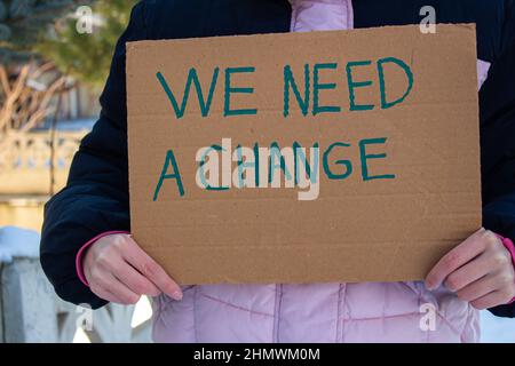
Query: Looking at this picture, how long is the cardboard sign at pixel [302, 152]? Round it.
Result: It comes to about 0.4m.
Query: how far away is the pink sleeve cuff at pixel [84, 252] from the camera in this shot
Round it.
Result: That's 1.2m.
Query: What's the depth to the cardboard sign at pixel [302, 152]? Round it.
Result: Roughly 1.2m from the viewpoint.
